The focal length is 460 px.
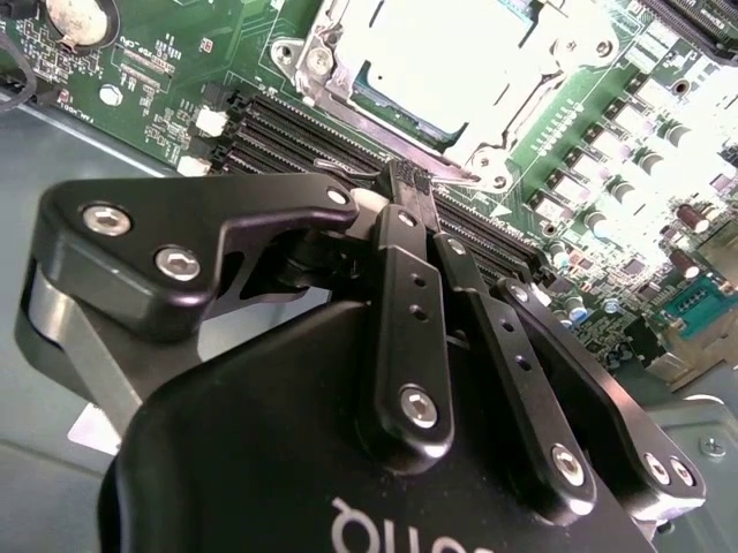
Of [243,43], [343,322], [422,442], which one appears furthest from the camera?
[243,43]

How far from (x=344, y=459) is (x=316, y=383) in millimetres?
13

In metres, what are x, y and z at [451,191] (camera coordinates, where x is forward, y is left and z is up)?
(0.189, -0.035, 0.034)

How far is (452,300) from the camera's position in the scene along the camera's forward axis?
11.1 cm

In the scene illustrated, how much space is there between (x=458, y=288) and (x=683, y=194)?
0.432ft

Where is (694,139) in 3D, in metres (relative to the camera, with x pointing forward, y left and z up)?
(0.162, -0.118, 0.049)

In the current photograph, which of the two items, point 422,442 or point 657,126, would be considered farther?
point 657,126

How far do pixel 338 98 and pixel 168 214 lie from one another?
103 mm

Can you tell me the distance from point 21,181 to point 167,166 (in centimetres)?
5.5

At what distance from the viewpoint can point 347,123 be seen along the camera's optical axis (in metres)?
0.174

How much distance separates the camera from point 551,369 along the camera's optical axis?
0.364 ft

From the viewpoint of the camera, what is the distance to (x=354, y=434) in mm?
68

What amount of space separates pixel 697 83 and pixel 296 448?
0.184m

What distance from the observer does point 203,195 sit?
0.090 metres

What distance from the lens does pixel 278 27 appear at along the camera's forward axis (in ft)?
0.518

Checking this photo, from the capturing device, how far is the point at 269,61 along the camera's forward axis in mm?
165

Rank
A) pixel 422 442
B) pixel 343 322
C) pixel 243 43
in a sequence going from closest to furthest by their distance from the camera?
pixel 422 442
pixel 343 322
pixel 243 43

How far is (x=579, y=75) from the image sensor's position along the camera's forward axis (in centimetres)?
16.0

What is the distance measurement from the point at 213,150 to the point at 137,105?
3.9 centimetres

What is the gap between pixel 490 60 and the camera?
0.153 metres

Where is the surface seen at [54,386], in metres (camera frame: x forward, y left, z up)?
(0.106, 0.073, -0.026)

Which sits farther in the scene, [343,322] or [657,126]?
[657,126]
